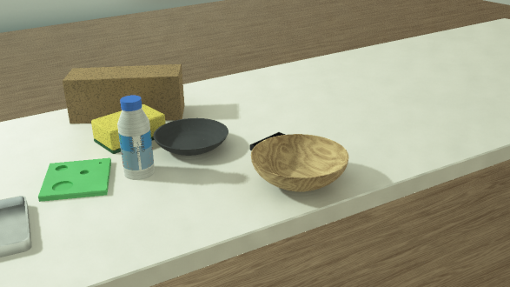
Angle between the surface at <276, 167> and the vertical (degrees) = 57
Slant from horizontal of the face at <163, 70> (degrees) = 0
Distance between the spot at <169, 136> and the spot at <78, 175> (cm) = 17.8
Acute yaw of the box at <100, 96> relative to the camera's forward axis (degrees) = 88
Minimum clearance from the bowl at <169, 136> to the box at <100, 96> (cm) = 5.7
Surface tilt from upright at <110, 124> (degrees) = 90
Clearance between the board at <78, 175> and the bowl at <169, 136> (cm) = 7.5
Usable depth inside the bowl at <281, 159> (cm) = 4.1
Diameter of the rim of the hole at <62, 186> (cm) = 3.0
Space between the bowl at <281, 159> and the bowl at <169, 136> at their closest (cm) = 7.8
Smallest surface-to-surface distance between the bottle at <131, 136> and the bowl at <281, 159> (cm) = 15.0
